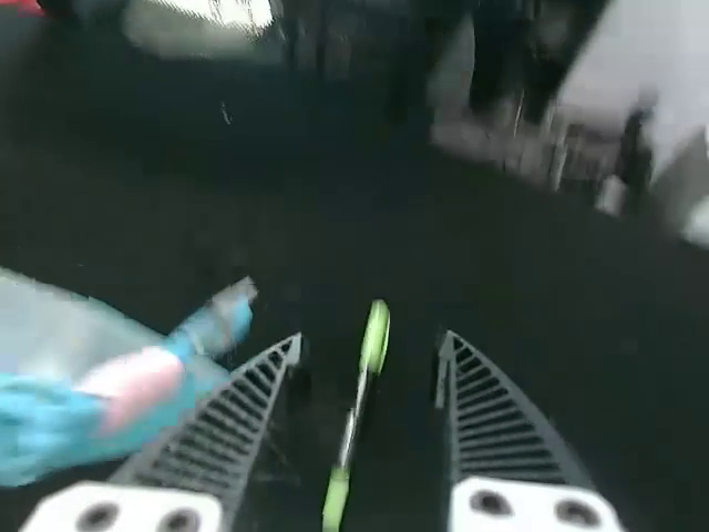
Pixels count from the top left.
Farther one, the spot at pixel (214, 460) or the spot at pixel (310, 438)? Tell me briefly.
The spot at pixel (310, 438) is the farther one.
